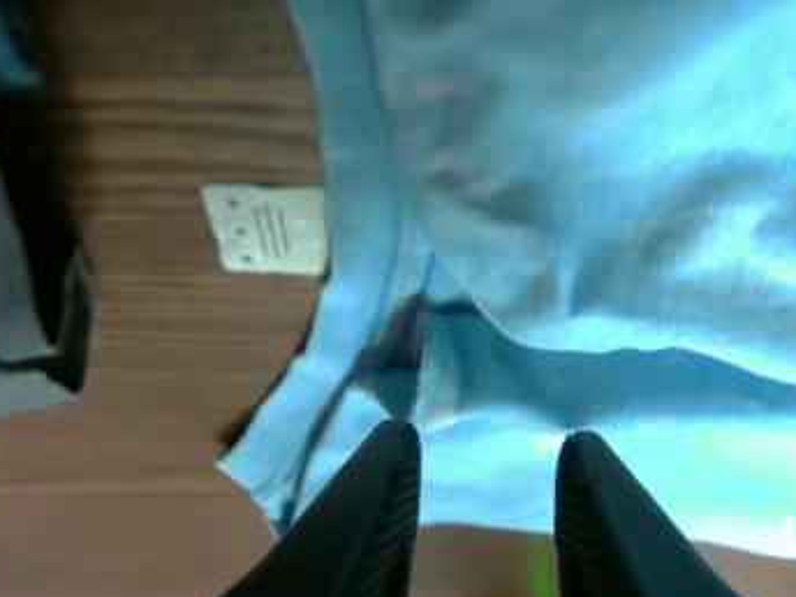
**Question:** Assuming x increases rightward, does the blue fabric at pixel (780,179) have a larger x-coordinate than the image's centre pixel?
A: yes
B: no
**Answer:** A: yes

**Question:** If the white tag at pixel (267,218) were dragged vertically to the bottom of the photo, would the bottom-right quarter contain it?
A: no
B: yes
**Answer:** A: no

